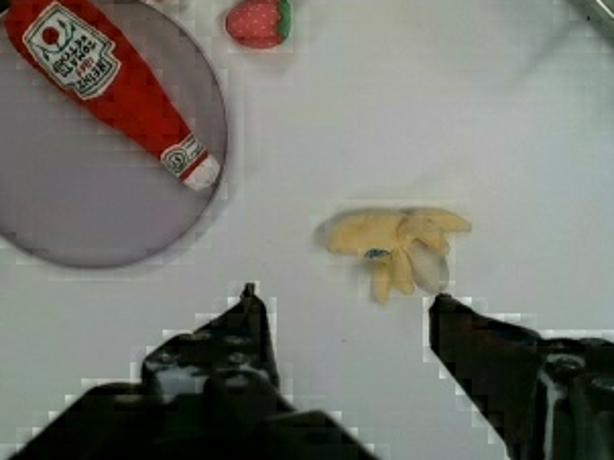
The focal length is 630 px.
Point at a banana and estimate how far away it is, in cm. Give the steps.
Pixel: (397, 241)
Edges: (395, 208), (395, 290)
Size in pixels = 290 - 208 = 82 px
Physical size: about 7.7 cm
Distance from the camera = focal length * physical size / size in pixels = 630 * 7.7 / 82 = 59.2 cm
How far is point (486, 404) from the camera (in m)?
0.15
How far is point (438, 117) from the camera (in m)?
0.61
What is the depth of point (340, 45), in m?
0.60
